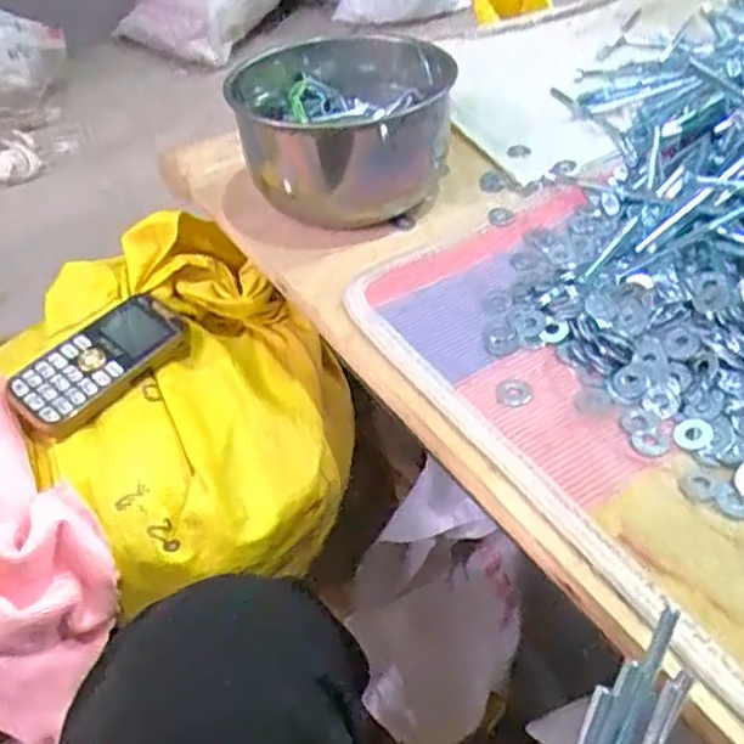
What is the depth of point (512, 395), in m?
0.400
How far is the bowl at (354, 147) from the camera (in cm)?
57.3
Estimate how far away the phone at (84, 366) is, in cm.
51.7
